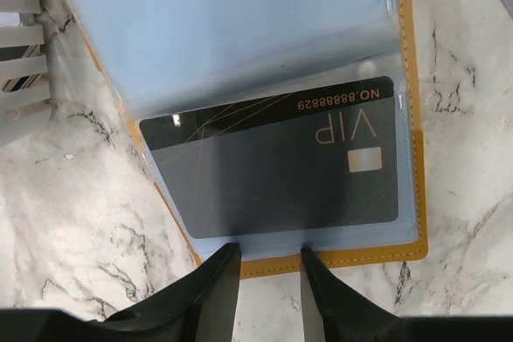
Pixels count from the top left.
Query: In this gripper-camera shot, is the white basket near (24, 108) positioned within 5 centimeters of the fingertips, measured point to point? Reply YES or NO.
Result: NO
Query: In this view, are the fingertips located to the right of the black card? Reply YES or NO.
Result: NO
